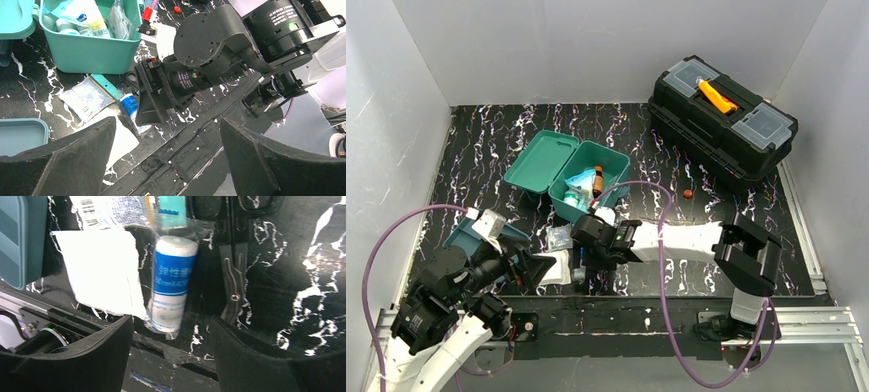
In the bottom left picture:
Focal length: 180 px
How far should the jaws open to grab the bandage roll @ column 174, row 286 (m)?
0.029
